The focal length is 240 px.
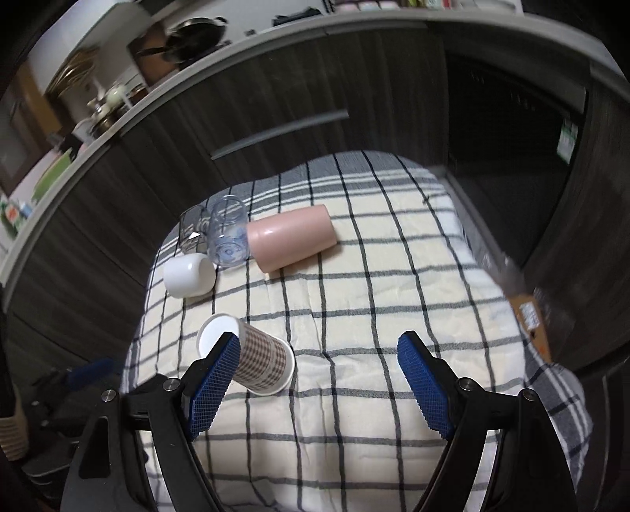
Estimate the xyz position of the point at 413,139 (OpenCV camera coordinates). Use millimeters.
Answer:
(392, -542, 845)

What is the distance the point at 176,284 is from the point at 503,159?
2.720 ft

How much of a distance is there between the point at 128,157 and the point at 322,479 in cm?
128.6

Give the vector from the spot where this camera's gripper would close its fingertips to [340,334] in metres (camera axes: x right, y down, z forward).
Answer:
(0.023, 0.034, 0.134)

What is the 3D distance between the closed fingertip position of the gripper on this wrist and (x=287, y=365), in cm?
13.5

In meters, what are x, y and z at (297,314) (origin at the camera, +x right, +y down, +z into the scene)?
(-0.026, 0.054, 0.292)

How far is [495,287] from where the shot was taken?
235mm

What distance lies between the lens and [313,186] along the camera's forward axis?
1.400ft

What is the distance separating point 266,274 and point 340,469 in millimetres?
269

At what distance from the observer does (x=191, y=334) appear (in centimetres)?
31.4

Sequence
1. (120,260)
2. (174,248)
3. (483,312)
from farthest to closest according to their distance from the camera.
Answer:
(120,260)
(174,248)
(483,312)

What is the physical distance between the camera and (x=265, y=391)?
9.22 inches

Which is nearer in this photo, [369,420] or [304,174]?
[369,420]

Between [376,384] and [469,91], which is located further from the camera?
[469,91]

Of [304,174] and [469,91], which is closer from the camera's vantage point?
[304,174]

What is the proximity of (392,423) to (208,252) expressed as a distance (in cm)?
32.4

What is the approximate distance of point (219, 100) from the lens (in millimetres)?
673

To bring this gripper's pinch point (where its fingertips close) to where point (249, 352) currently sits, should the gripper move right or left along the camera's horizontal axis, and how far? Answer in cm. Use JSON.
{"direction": "left", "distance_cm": 6.1}

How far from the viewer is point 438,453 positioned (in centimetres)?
16.0

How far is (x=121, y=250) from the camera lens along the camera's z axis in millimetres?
745

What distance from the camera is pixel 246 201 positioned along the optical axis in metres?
0.46

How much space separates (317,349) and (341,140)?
856 millimetres

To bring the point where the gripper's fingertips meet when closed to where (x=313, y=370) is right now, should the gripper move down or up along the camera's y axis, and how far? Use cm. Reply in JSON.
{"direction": "down", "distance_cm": 7.0}

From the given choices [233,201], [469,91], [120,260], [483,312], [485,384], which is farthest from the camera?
[120,260]

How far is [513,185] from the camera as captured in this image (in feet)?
1.59

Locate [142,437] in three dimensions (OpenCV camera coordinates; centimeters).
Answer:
(-27.0, 25.5, 22.8)
